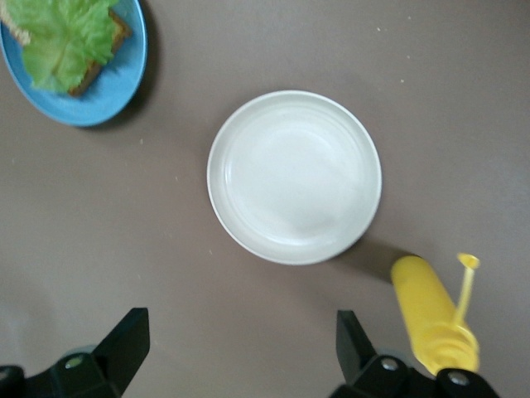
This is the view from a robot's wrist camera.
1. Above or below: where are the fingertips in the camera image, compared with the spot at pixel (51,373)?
above
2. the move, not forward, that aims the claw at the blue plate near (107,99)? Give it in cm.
18.5 centimeters left, 15.7 centimeters up
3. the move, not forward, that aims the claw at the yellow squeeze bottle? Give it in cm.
14.5 centimeters right, 5.1 centimeters down
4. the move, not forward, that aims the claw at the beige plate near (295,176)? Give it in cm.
4.6 centimeters right, 6.3 centimeters up
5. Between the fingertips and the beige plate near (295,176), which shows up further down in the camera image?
the fingertips
